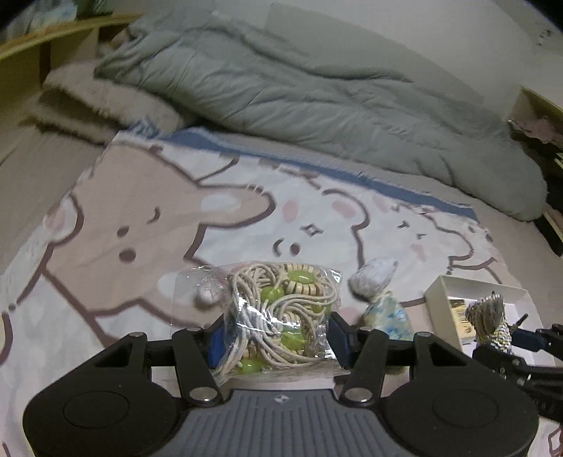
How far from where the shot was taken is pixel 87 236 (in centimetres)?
30.7

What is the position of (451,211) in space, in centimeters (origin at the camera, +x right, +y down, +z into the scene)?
(46.0, -12.4, 59.5)

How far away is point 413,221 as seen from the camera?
515 millimetres

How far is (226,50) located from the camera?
0.58m

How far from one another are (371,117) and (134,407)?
82.4 centimetres

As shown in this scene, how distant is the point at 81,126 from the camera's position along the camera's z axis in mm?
438

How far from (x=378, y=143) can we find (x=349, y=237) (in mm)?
402

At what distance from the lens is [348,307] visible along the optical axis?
1.118 feet

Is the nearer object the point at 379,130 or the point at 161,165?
the point at 161,165

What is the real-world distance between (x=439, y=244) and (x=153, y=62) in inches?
29.77

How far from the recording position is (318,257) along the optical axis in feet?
1.26

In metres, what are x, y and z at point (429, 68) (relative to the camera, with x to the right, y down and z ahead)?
(0.693, -0.881, 0.840)

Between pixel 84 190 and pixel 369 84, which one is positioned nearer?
pixel 84 190

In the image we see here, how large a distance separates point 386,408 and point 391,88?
3.577 feet

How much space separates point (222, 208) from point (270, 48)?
26.80 inches

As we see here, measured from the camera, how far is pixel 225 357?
0.12m

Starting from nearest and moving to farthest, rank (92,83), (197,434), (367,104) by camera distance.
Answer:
1. (197,434)
2. (92,83)
3. (367,104)

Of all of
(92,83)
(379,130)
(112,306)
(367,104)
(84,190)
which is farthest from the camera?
(367,104)

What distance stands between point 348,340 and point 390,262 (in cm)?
28.9

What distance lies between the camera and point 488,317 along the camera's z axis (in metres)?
0.17

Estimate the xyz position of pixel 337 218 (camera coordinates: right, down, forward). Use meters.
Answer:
(0.099, -0.068, 0.451)

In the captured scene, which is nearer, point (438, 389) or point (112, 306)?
point (438, 389)

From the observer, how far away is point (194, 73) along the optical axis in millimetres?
474
